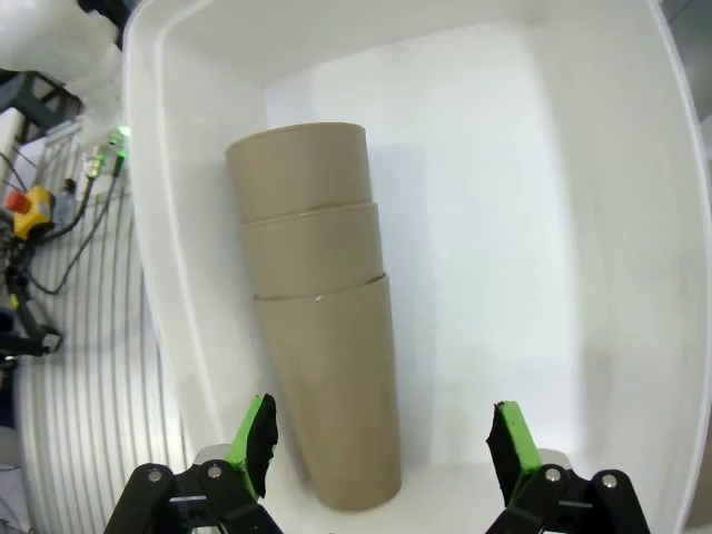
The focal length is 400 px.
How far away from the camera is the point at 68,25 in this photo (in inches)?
12.38

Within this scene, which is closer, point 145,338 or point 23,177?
point 145,338

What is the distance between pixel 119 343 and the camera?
52.8 centimetres

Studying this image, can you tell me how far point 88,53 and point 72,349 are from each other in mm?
459

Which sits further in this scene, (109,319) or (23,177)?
(23,177)

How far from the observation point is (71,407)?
0.513 m

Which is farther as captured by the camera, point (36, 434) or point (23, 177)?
point (23, 177)

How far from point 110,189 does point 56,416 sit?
1.314 ft

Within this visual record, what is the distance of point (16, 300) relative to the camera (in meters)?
0.488

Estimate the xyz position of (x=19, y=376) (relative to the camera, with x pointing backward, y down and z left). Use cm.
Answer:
(-53.6, 17.8, 63.0)

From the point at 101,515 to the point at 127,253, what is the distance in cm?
43.9

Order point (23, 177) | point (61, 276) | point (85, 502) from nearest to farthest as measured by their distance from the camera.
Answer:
1. point (85, 502)
2. point (61, 276)
3. point (23, 177)

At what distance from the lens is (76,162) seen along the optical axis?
62.6cm

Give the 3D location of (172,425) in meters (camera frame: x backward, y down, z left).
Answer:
(-0.490, 0.201, 0.256)

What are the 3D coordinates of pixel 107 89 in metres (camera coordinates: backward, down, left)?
(-0.448, -0.278, 0.360)

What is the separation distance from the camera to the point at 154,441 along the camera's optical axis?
0.488m

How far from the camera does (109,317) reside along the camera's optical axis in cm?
54.0

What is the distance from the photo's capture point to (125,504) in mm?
70

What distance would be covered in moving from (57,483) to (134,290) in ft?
1.288

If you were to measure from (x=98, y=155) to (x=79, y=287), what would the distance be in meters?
0.225

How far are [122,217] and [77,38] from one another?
311 mm

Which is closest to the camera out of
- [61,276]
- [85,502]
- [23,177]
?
[85,502]

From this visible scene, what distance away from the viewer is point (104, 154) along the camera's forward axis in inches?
21.37
